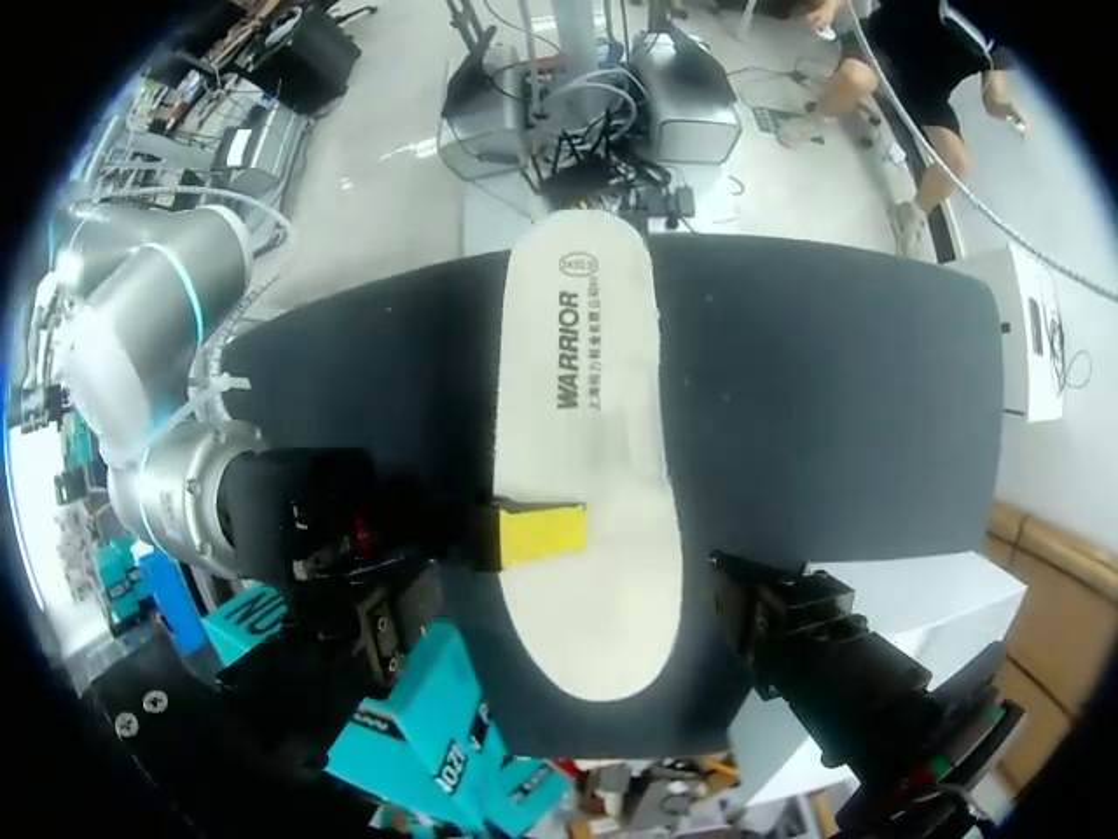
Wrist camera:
- open gripper how much for the insole (centimetres)?
- 7.1 cm.
